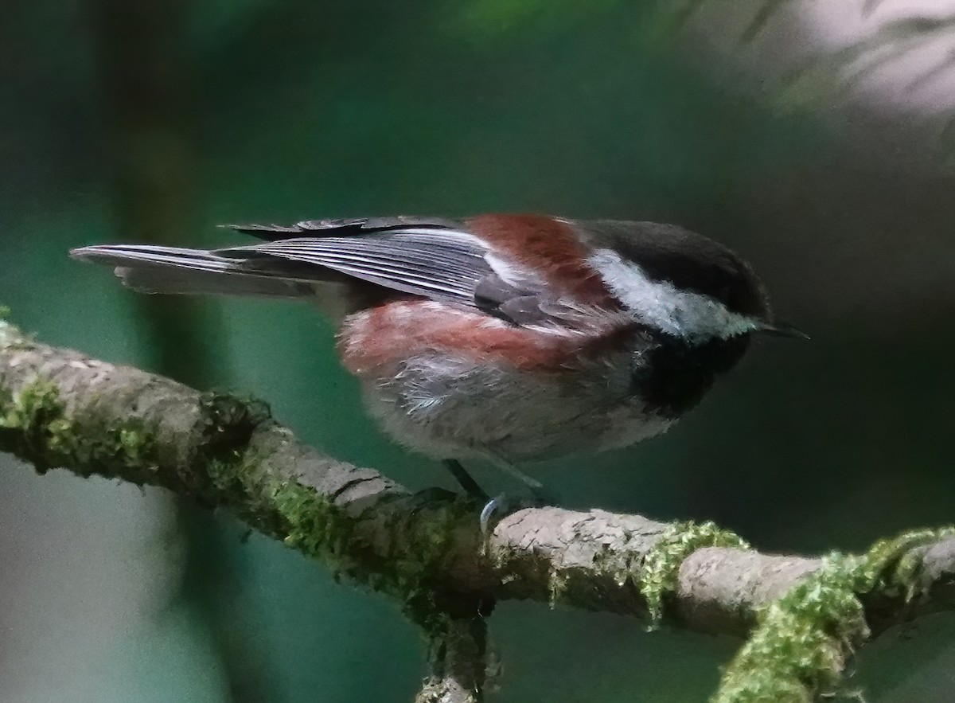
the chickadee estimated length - 11.2 centimetres
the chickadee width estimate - 4.2 centimetres
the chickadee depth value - 18.6 centimetres
